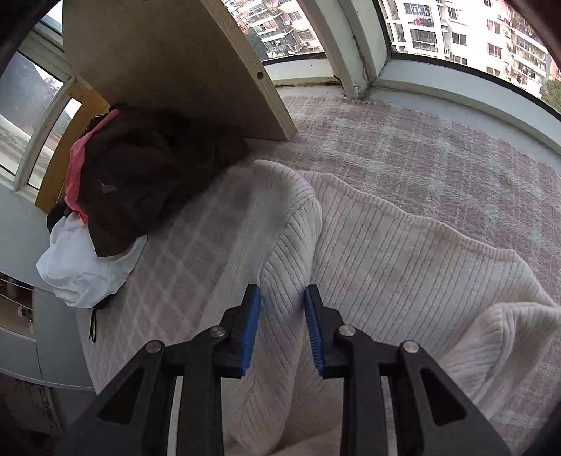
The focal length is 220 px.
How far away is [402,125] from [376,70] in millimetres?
63

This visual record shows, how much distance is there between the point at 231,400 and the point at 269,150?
0.221 metres

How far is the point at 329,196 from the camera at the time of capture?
15.0 centimetres

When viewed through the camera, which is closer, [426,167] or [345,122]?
[426,167]

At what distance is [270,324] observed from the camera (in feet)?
0.400

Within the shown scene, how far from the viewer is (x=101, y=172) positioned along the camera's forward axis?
0.569 feet

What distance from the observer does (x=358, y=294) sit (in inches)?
4.65

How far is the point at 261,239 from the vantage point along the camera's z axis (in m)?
0.148

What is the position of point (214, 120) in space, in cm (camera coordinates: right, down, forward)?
(-7.2, -12.3, 20.3)

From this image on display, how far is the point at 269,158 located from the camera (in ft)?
0.637

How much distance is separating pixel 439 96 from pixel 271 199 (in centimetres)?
17.6

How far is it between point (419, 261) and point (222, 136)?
215 millimetres

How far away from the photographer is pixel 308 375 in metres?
0.114

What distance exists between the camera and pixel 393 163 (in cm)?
13.3

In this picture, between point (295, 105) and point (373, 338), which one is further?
point (295, 105)

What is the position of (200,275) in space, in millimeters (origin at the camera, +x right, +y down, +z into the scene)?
(-73, 38, 187)

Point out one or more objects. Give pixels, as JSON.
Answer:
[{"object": "wooden board", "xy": [168, 63]}]

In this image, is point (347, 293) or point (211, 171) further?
point (211, 171)
